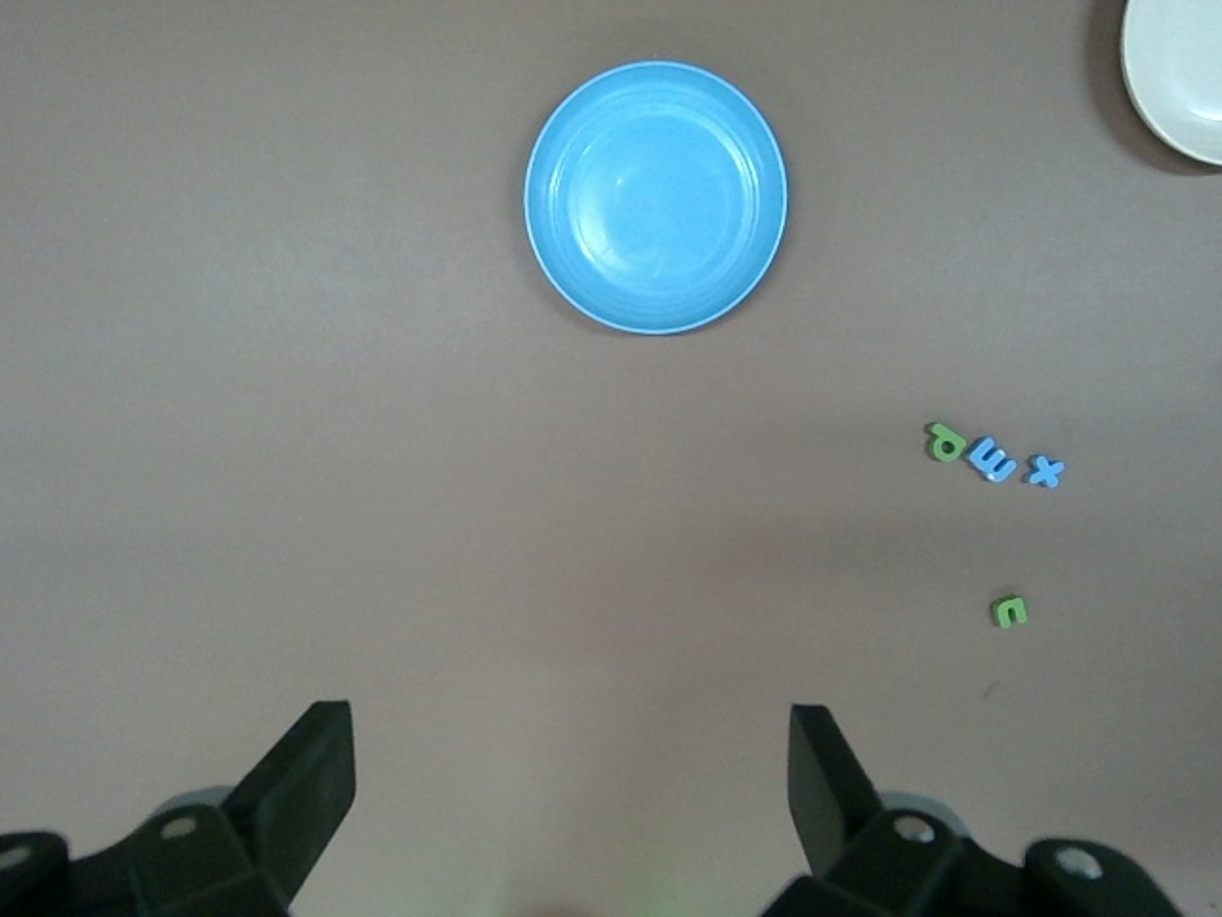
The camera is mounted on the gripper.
Query: Measure the width of the blue plate at (657,197) from the image. (Unit: millimeters) No need to be exact. Just the number.
Result: 201
Query: For the log: distance between the blue plate at (657,197) and the cream-beige plate at (1173,79), in millimeters? No need to be exact. Just the number.
Result: 396
Query: From this vantage point, how far off is the cream-beige plate at (1173,79), in millimeters? No need to be exact. Just the number.
Result: 554
Query: Give me the depth of the blue plate at (657,197). (Unit: millimeters) No need to be exact. Just the number.
Result: 579
